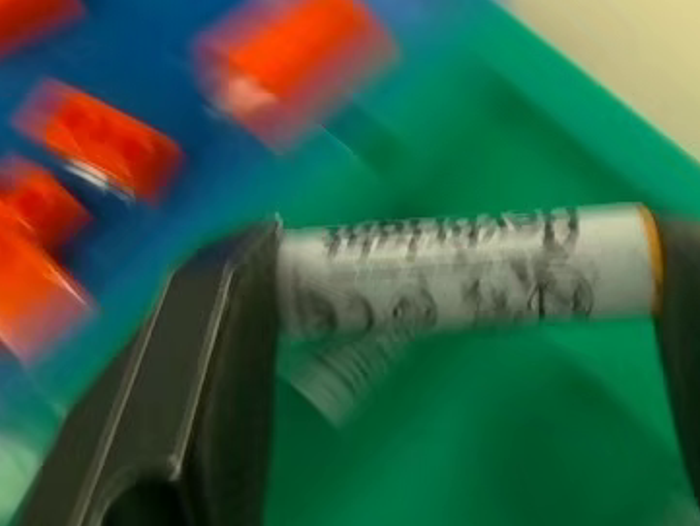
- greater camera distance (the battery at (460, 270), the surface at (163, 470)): The battery at (460, 270)
